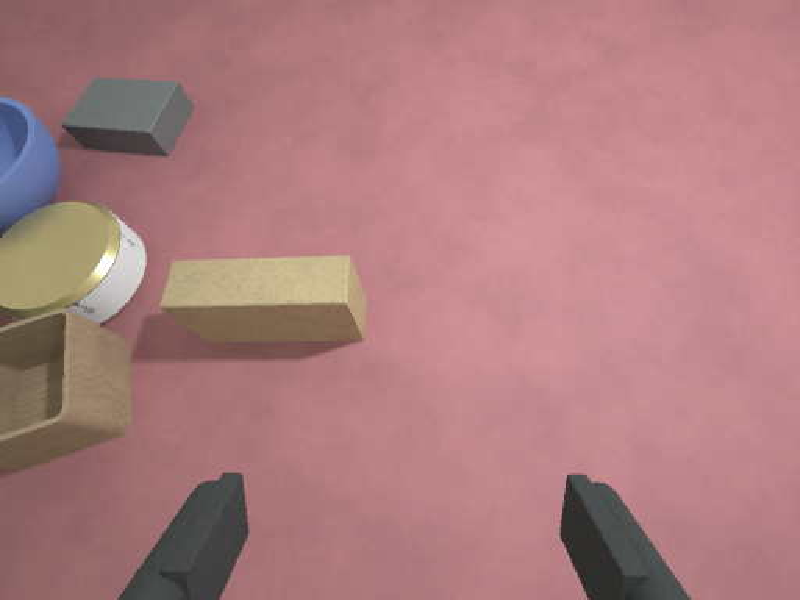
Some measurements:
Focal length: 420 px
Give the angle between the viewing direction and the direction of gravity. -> 26 degrees
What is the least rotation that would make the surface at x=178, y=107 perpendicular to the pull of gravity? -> 90 degrees
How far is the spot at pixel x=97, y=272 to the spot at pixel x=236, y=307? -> 10.7 centimetres
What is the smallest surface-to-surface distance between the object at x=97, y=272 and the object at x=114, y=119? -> 6.8 centimetres
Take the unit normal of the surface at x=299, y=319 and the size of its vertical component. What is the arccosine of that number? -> 90 degrees
